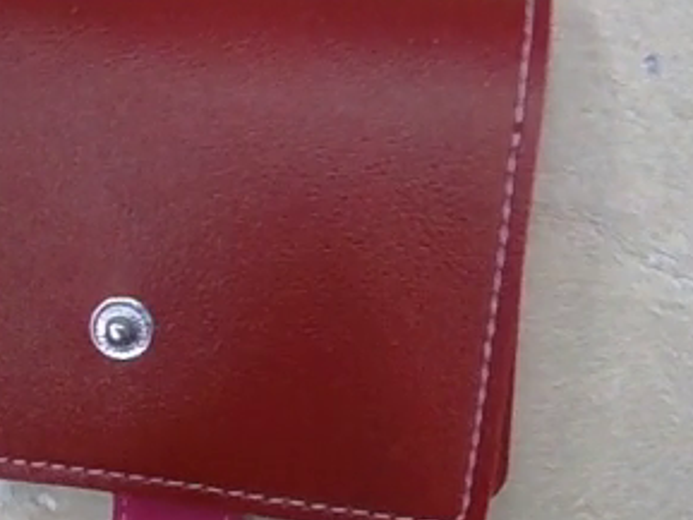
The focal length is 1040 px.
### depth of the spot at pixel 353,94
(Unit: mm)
Approximately 137 mm.

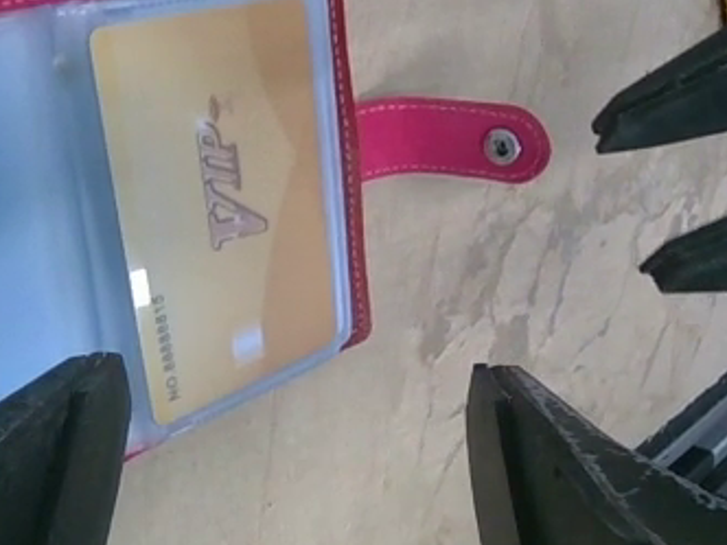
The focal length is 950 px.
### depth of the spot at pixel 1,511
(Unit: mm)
Approximately 95 mm.

